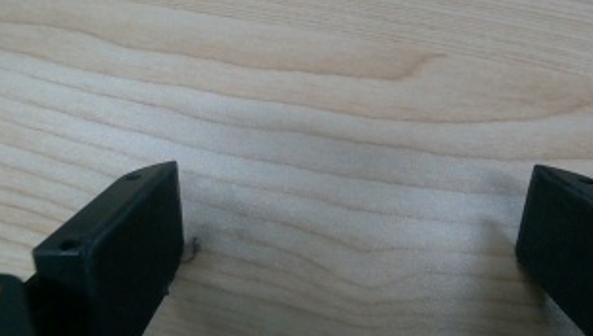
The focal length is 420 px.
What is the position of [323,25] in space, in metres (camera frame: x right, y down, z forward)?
(0.009, -0.047, 0.136)

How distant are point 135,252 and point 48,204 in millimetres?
55

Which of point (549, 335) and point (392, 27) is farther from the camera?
point (392, 27)

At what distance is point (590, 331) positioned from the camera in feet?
0.230

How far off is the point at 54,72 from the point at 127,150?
0.040 meters

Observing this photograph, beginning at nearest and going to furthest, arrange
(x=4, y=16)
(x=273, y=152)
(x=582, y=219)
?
(x=582, y=219)
(x=273, y=152)
(x=4, y=16)

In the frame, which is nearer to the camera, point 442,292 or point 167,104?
point 442,292

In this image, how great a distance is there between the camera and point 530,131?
0.116 meters

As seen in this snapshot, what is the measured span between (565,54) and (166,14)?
13.0 cm

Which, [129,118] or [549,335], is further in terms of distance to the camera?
[129,118]

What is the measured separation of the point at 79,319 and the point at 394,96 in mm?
96

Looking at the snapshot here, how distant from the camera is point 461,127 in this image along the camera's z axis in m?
0.117

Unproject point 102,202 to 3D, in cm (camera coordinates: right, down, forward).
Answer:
(-3.3, 0.6, 7.2)

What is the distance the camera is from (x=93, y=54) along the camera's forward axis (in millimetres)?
134

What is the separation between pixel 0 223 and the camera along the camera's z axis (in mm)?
109

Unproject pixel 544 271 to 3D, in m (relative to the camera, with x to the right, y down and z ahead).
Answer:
(0.050, 0.021, 0.082)

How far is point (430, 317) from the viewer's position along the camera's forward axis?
95 mm

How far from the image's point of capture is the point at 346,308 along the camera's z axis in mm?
97

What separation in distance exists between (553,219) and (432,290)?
0.105 feet

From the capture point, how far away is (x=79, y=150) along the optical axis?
0.387 ft

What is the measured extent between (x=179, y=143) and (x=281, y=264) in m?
0.045

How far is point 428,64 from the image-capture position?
12.8 centimetres

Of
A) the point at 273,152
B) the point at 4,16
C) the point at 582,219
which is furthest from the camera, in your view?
the point at 4,16
